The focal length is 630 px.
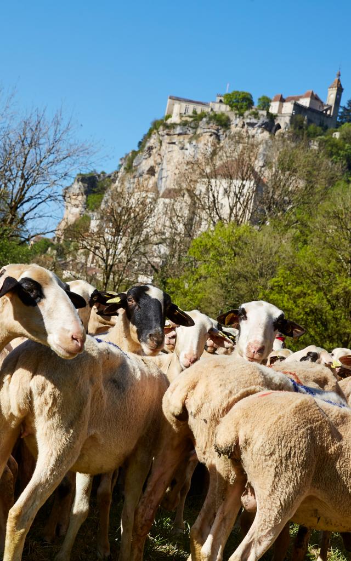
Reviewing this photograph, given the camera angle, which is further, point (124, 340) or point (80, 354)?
point (124, 340)

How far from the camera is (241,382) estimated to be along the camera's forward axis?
17.3 feet

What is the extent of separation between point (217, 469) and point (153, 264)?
4150cm

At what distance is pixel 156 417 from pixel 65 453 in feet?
4.98

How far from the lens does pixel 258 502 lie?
4406 millimetres

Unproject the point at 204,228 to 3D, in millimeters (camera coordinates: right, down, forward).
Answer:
(2390, -4222, 51531)

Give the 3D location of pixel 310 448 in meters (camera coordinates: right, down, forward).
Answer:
(0.96, 1.20, 4.50)

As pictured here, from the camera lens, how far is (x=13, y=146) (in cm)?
2445

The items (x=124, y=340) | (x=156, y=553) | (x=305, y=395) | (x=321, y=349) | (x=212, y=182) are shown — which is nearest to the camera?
(x=305, y=395)

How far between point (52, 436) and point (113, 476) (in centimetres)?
237

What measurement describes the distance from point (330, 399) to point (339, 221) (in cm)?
2744

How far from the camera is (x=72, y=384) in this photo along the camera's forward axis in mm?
4676

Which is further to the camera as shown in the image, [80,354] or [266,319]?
[266,319]

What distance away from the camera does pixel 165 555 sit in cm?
616

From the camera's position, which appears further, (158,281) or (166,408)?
(158,281)

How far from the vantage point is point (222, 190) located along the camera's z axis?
203 ft

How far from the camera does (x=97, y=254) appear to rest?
35.2 m

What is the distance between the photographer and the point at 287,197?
4766 centimetres

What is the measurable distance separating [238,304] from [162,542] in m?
29.7

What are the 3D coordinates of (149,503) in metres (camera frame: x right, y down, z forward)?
(-0.22, 1.93, 5.45)

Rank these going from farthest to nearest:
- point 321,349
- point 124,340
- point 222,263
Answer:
point 222,263
point 321,349
point 124,340

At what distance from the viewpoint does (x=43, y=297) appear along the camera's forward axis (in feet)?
15.3

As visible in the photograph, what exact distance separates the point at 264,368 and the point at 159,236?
4047 centimetres
